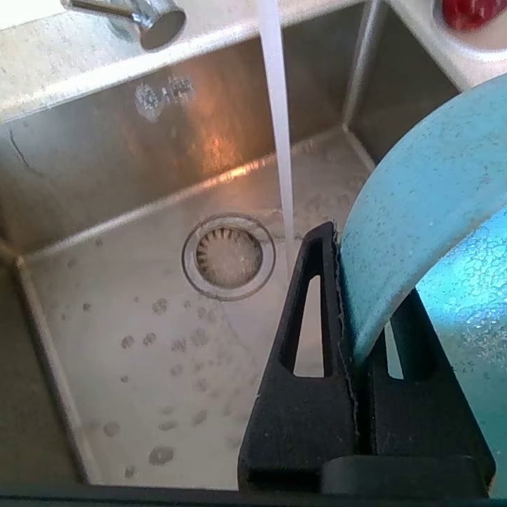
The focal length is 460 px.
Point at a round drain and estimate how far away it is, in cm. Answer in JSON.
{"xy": [229, 247], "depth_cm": 58.4}
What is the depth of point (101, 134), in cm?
45.9
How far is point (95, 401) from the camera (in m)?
0.502
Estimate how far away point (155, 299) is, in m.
0.552
